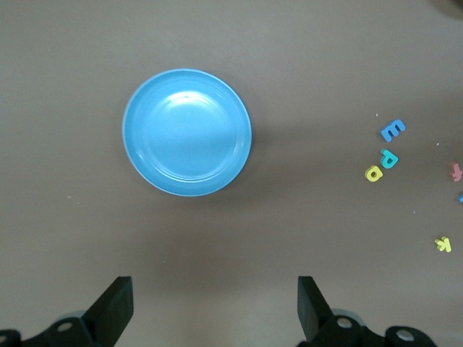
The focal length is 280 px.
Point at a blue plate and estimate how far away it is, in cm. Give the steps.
Location: (187, 124)
Edges: (140, 86), (233, 178)
Apparent size = √((233 − 140)² + (178 − 86)²) = 131 px
Physical size ≈ 19.9 cm
Depth = focal length × physical size ÷ apparent size = 280 × 19.9 ÷ 131 = 42.5 cm
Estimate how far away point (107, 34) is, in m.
0.405
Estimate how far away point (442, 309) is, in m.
0.583
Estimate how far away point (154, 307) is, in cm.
55.0
